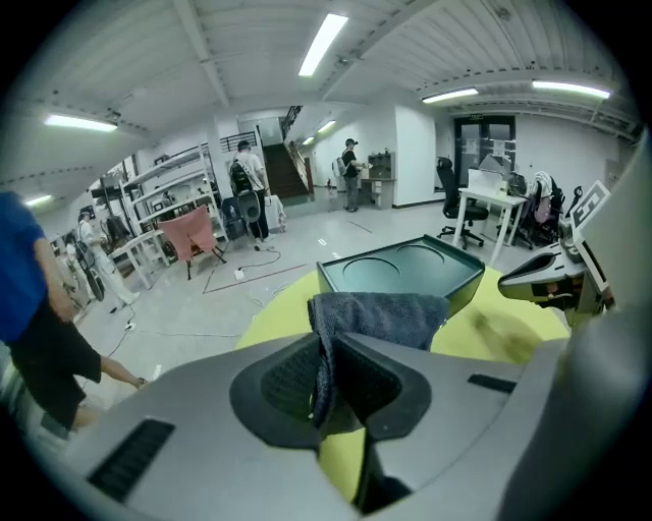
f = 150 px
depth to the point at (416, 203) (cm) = 359
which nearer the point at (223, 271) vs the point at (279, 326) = point at (279, 326)
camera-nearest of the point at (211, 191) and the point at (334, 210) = point at (211, 191)
